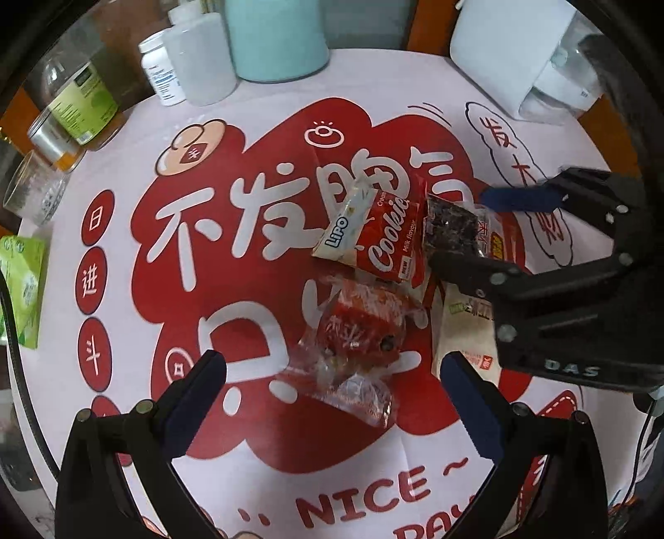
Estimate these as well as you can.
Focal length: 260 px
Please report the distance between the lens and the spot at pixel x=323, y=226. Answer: Estimated at 0.171 meters.
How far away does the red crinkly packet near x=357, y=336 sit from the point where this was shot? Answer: Maybe 0.124 meters.
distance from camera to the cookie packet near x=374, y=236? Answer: Maybe 0.153 meters.
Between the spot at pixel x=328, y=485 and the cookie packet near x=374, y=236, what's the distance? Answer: 0.165 meters or so.
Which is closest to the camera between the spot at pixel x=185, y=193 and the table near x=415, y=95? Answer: Going with the spot at pixel x=185, y=193.
